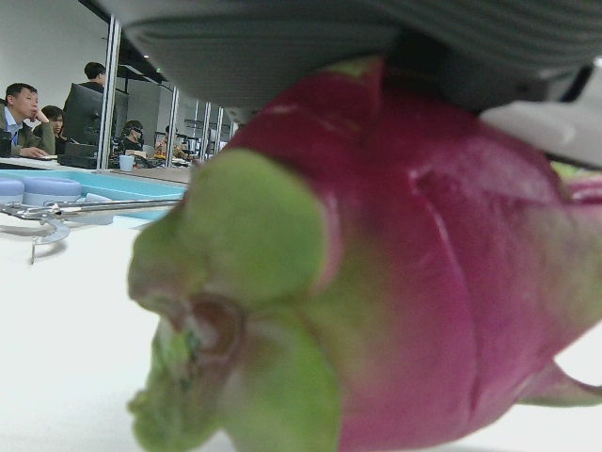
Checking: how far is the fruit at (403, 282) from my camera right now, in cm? Maybe 7 cm.
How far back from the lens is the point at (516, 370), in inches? Maybe 3 in.
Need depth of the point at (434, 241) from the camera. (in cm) 7 cm from the camera.
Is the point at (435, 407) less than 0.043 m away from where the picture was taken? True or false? False.
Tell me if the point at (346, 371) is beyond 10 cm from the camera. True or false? False.
